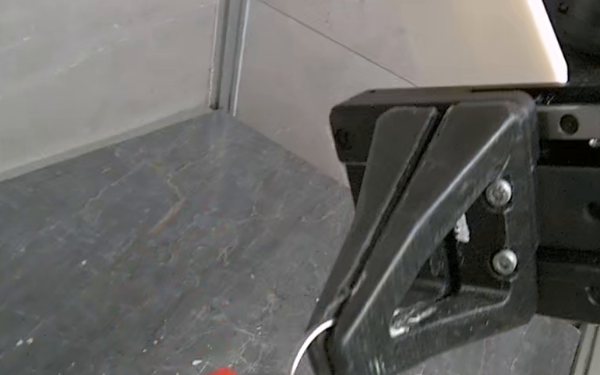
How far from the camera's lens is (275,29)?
3.080 feet

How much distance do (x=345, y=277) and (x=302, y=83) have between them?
0.841 meters

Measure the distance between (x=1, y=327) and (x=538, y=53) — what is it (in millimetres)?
576

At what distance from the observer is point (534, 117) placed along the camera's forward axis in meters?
0.142

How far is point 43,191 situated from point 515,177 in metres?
0.705

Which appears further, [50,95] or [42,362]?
[50,95]

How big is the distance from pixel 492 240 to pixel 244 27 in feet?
2.881

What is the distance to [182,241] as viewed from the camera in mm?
717

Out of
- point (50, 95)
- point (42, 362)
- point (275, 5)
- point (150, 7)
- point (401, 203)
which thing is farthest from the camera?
point (275, 5)

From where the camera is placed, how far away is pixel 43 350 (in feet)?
1.865

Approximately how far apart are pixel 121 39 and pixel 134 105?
0.328ft

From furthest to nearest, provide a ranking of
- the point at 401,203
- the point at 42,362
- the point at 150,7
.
the point at 150,7 → the point at 42,362 → the point at 401,203

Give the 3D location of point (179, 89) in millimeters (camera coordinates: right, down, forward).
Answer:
(-174, -144, 954)

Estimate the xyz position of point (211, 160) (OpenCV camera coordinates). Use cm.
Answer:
(-11.7, -3.4, 86.8)

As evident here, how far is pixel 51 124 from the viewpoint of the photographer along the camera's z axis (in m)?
0.806

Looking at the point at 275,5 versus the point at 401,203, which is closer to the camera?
the point at 401,203

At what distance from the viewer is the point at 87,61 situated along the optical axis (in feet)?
2.654

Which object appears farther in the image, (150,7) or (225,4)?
(225,4)

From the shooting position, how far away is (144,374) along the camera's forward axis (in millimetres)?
558

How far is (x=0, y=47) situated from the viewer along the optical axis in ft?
2.360

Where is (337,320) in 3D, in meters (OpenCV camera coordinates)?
(0.009, 0.027, 0.113)

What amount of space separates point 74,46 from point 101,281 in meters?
0.301

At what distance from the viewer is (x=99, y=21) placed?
0.796m
